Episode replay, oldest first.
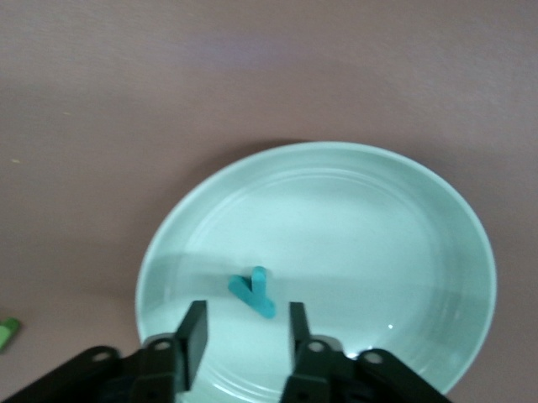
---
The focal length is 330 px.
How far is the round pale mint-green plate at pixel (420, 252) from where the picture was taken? 7.5in
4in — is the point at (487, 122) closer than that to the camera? Nope
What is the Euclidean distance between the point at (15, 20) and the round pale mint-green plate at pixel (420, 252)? 9.5in
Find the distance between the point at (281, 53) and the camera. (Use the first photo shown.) 6.4in
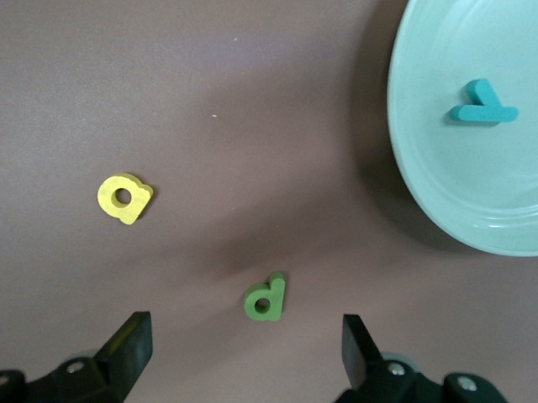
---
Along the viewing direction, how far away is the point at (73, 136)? 6.8in
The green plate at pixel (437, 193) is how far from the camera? 7.4in
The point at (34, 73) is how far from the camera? 6.4in
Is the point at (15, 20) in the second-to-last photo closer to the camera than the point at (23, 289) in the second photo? Yep
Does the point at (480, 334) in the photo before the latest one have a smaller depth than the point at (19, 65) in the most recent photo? Nope
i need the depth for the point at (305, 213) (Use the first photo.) 7.2in
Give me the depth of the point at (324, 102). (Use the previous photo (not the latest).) 6.7in
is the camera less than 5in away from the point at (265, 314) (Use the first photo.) Nope
